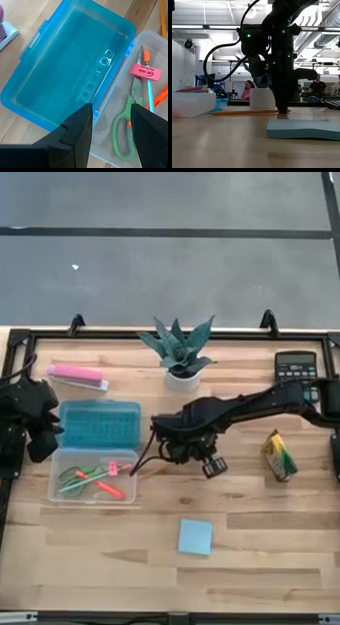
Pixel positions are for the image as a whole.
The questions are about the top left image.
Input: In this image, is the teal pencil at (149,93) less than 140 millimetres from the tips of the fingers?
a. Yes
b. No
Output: b.
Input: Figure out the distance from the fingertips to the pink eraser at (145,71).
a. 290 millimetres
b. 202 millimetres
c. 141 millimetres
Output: b.
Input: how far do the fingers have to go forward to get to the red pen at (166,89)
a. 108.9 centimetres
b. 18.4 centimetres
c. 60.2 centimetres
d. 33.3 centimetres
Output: b.
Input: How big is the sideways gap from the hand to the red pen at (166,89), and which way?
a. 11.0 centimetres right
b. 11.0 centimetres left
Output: a.
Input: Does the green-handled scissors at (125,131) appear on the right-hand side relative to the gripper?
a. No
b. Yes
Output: b.
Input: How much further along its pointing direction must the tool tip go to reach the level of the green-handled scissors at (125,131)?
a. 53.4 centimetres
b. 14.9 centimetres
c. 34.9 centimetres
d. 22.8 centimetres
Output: b.
